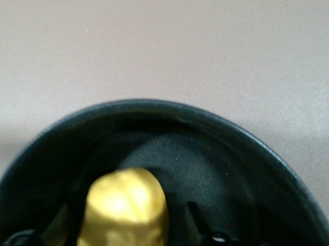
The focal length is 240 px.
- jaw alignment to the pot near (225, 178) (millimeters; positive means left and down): -74, -18
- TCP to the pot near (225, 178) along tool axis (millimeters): 13
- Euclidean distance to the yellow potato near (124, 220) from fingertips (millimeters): 17
